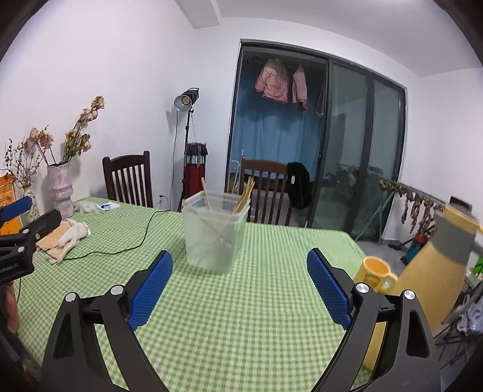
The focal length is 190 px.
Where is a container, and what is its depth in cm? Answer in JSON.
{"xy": [213, 233], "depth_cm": 43.1}
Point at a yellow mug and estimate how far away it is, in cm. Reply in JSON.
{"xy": [378, 273], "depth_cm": 38.8}
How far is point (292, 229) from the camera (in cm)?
74.7
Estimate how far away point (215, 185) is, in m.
2.082
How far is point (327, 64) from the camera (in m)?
1.619
